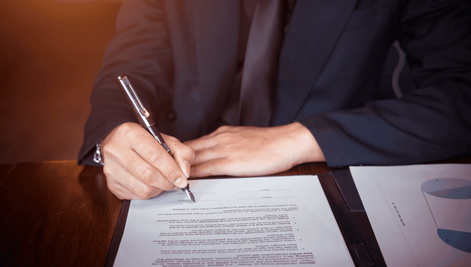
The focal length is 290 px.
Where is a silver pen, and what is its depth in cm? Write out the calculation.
Location: (145, 119)
Endpoints: (118, 76), (196, 202)
Size in the image = sqrt((196 - 118)^2 + (202 - 76)^2) = 148 px
True size: about 13.5 cm
Distance from the camera = focal length * true size / size in the image = 290 * 13.5 / 148 = 26.5 cm
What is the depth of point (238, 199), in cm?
26.5
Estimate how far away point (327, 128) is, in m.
0.324
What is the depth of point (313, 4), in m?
0.391
